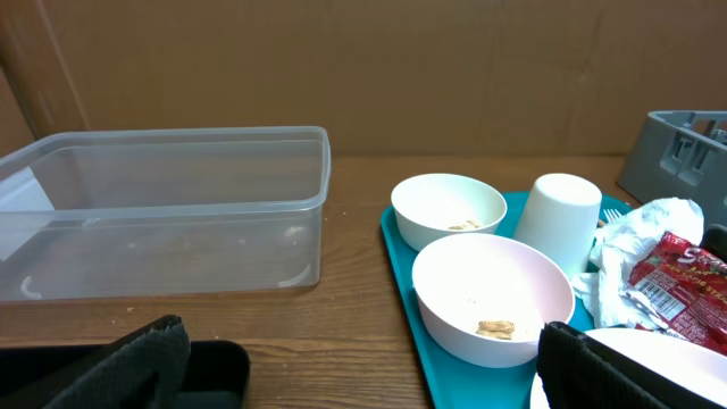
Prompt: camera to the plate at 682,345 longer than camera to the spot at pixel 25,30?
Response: Nope.

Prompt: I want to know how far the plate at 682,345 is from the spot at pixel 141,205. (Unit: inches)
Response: 21.5 inches

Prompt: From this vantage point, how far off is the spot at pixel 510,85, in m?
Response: About 0.569 meters from the camera.

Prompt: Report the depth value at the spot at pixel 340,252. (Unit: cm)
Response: It's 39.5 centimeters away.

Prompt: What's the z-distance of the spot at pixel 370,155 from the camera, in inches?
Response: 24.5 inches.

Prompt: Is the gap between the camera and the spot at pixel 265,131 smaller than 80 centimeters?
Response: Yep.

